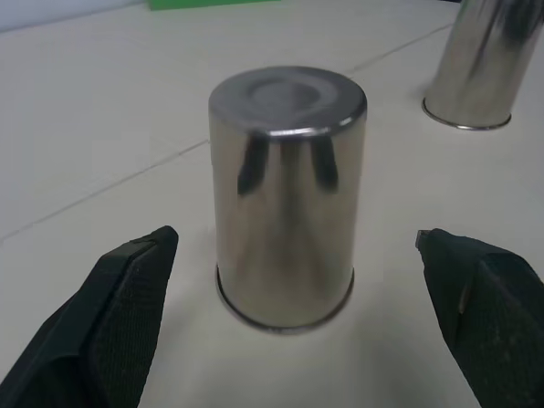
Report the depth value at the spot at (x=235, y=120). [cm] around 9.9cm
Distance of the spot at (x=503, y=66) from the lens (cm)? around 23.4cm
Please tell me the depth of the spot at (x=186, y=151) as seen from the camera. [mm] around 238mm
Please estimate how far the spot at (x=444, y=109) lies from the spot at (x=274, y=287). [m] around 0.207m
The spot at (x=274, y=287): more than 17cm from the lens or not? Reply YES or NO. NO
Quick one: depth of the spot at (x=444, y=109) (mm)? around 260mm
